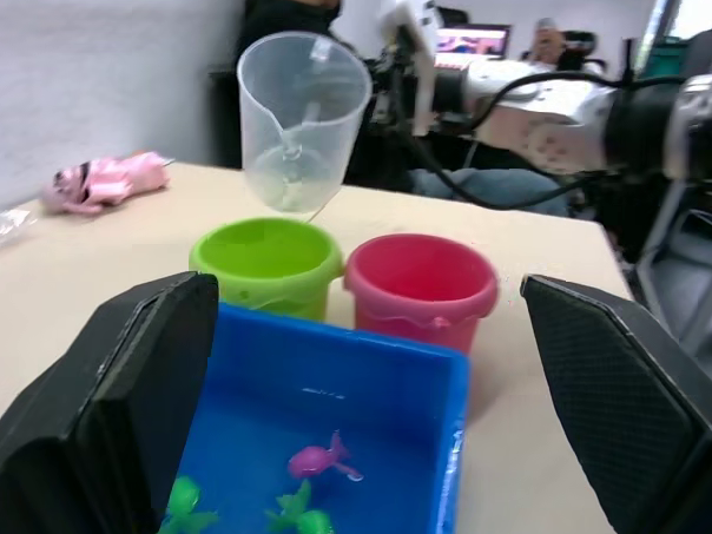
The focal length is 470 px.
**Question:** what is distance of the spot at (371, 64) to the camera
I need it in millimeters.
**Answer:** about 394 millimetres

**Question:** Depth comparison between the spot at (328, 144) and the spot at (683, 110): which is farther?
**Answer:** the spot at (328, 144)

**Question:** Is the spot at (628, 164) less than 600 millimetres from the camera? (Y/N)
**Answer:** Y

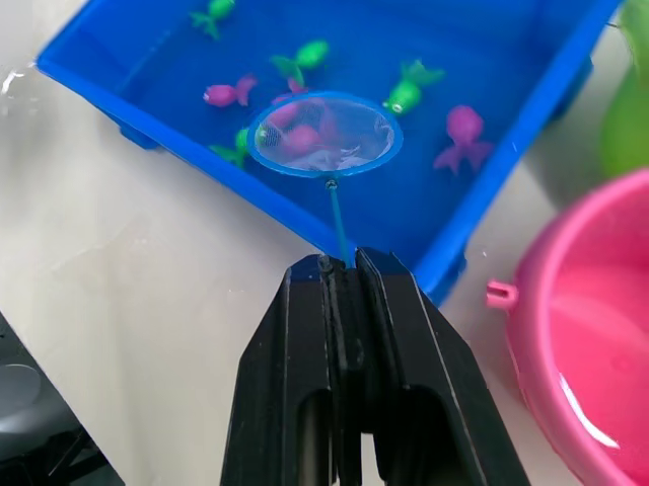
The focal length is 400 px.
**Question:** what is distance of the spot at (583, 50) to the camera
I need it in millimeters.
**Answer:** about 166 millimetres

**Question:** Depth comparison between the spot at (21, 207) and the spot at (385, 286): which is farther?
**Answer:** the spot at (21, 207)

**Question:** Is the spot at (117, 106) less than 390 millimetres from the camera? (Y/N)
**Answer:** Y

